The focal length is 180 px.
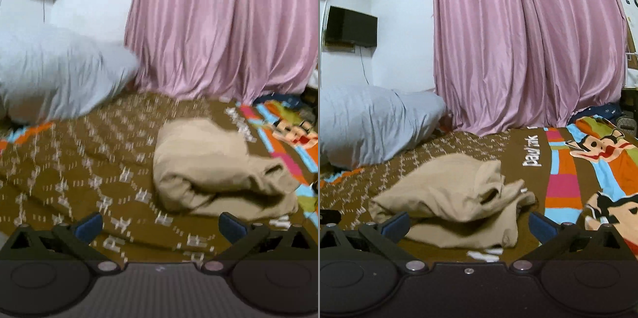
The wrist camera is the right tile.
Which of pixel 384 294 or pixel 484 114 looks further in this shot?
pixel 484 114

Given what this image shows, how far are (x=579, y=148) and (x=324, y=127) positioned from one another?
1.20 meters

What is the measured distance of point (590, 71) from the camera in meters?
1.15

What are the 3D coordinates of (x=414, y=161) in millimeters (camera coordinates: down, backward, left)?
(10, -804, 294)

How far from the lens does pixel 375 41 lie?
1524 mm

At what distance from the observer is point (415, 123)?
3.317 feet

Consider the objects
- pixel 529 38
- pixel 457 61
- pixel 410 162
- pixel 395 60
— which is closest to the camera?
pixel 410 162

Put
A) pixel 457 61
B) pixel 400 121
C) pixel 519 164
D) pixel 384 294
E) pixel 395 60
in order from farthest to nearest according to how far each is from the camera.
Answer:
pixel 395 60
pixel 457 61
pixel 400 121
pixel 519 164
pixel 384 294

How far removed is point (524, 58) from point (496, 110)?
0.47 metres

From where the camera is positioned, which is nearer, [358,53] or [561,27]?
[561,27]

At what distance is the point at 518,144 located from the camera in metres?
0.89

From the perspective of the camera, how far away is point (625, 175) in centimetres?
41.8

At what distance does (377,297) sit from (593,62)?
1.67 m

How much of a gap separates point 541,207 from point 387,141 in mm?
830

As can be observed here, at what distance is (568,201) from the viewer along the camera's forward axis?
382 millimetres

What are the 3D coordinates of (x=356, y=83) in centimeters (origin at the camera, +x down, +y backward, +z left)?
(-79.3, -143.9, 122.4)

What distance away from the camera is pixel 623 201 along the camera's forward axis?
0.31 m

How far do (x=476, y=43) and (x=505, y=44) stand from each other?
235 mm

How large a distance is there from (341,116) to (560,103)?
1458mm

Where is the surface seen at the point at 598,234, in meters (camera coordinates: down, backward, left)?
(0.035, -0.069, -0.059)

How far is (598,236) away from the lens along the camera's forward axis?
68mm

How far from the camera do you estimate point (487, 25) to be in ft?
3.69

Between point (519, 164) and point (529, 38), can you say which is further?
point (529, 38)
